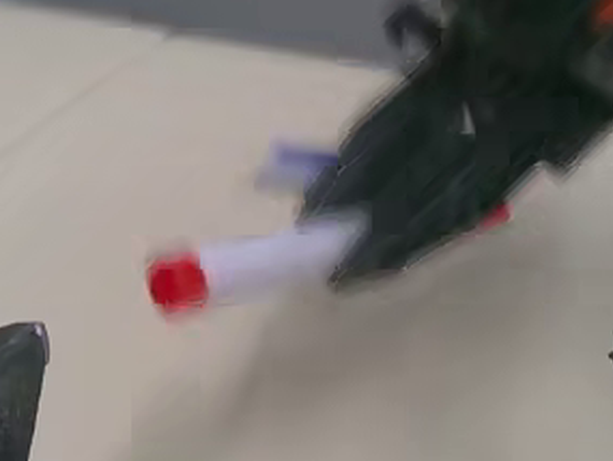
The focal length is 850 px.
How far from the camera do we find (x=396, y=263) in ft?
0.718

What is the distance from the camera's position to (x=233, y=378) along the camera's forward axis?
300mm

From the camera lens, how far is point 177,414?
281mm

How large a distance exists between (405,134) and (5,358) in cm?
15.1

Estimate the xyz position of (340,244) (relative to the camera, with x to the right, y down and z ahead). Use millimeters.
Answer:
(8, 4, 216)

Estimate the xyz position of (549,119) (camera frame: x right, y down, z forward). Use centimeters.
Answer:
(6.3, -2.8, 22.3)

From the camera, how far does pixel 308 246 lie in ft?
0.701

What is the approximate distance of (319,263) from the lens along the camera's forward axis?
8.46 inches

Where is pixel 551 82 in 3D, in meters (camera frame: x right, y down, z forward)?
(0.062, -0.037, 0.219)

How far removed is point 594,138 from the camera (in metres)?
0.228

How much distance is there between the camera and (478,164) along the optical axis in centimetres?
21.8

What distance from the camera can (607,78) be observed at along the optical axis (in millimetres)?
214

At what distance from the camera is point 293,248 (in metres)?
0.213

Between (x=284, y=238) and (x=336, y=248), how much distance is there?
0.013 m
